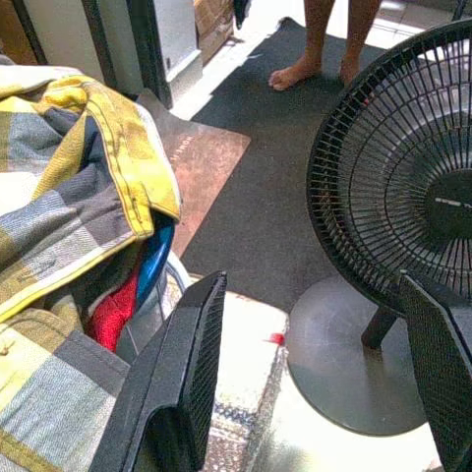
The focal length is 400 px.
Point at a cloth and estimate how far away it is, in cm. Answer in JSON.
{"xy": [64, 169], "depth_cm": 21.5}
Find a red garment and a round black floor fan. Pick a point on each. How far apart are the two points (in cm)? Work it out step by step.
Red garment: at (110, 317), depth ~ 21.4 cm
Round black floor fan: at (448, 164), depth ~ 38.8 cm
Difference in the image plane ~ 28.1 cm
Depth difference = 38.8 - 21.4 = 17.4 cm
Straight-line distance = sqrt(difference in the image plane**2 + depth difference**2) = sqrt(28.1**2 + 17.4**2) = 33.1 cm
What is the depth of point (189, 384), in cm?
7.1
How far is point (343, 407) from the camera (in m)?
0.707
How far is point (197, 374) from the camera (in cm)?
7.6
